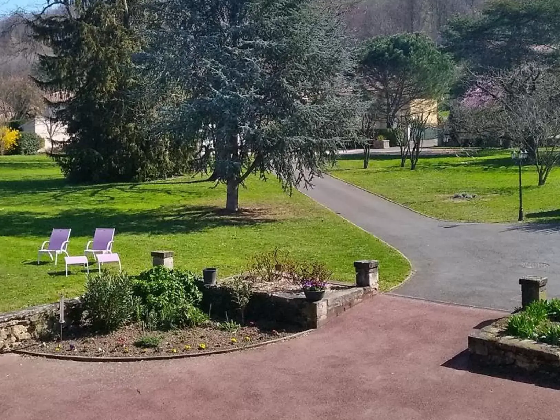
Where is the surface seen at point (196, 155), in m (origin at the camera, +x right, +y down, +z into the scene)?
(-3.01, -1.98, 24.79)

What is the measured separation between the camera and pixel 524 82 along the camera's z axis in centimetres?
3641

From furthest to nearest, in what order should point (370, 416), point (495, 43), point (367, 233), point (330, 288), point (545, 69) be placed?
point (495, 43), point (545, 69), point (367, 233), point (330, 288), point (370, 416)

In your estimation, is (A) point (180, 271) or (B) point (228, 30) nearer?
(A) point (180, 271)

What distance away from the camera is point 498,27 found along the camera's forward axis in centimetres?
5353

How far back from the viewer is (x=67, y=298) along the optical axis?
1091cm

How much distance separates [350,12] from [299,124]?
11326mm

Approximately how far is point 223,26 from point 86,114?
1311 centimetres

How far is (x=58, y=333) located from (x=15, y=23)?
3344 cm

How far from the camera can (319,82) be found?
21014 millimetres

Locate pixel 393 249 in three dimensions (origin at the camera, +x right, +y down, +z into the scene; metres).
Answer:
(2.62, 0.90, 16.44)

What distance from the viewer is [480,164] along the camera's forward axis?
38.1 m

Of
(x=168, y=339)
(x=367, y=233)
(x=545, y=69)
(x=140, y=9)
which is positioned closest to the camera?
(x=168, y=339)

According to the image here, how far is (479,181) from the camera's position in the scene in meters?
30.9

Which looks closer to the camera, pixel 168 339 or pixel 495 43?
pixel 168 339

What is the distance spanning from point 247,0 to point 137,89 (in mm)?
9289

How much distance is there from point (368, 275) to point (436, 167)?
27.3 metres

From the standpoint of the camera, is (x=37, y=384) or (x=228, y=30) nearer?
(x=37, y=384)

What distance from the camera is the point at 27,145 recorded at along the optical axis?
172 feet

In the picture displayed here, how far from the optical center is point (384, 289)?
12.7 m

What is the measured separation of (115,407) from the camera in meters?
7.76

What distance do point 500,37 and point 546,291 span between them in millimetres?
46799

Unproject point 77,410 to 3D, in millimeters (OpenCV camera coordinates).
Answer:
(-2239, 2213, 7672)
